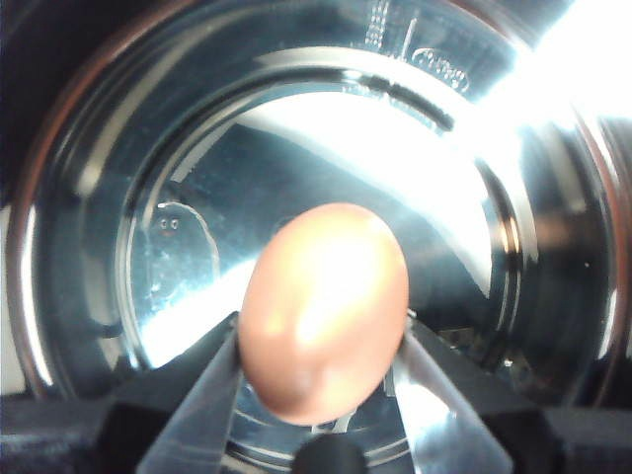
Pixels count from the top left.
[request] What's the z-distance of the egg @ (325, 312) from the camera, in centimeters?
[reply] ~9.8cm
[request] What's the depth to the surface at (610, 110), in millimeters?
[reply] ~113mm
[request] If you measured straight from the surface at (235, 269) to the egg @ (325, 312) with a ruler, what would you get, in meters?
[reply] ~0.088m
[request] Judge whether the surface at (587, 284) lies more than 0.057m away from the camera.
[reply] yes
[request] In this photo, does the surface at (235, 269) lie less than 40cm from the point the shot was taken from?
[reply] yes
